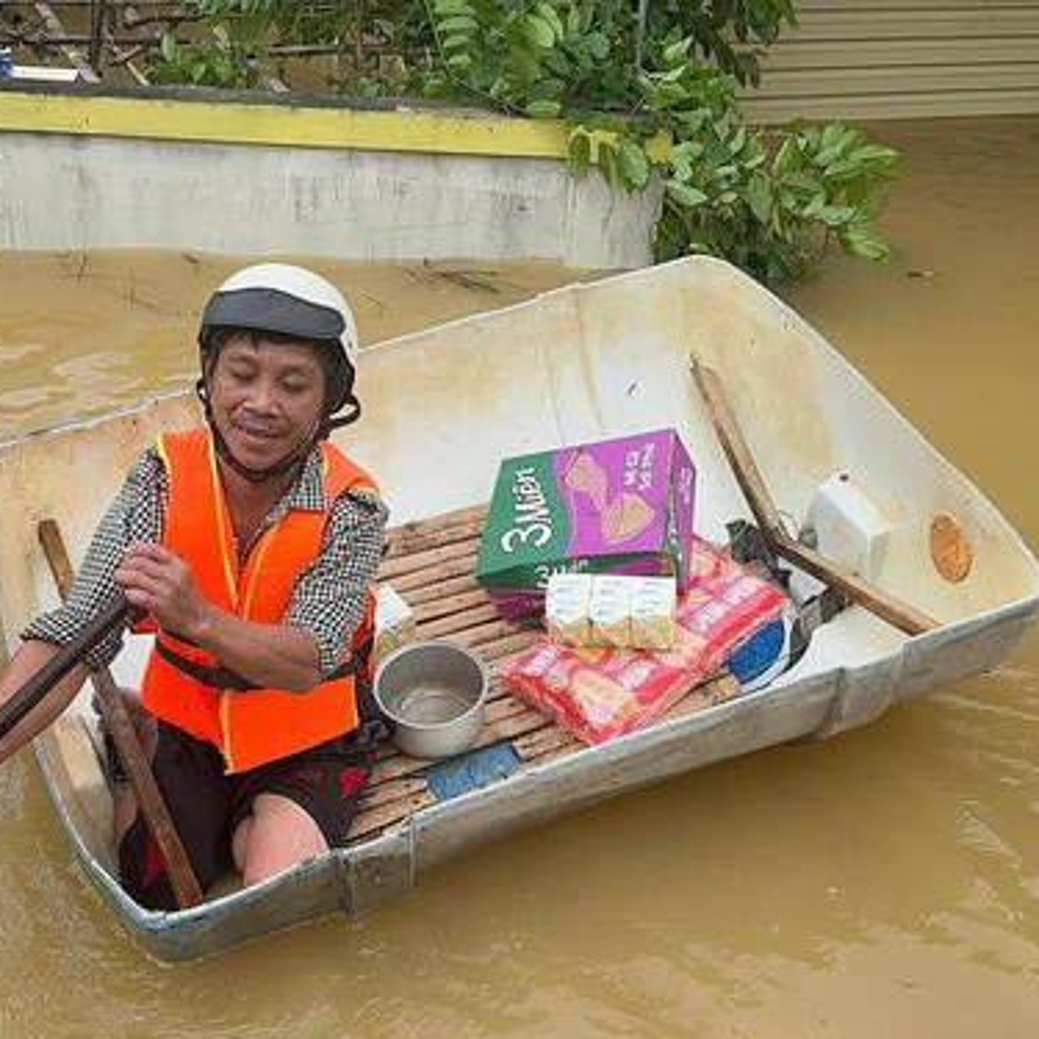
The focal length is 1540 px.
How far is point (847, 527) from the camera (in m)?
3.973
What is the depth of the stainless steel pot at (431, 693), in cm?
357.6
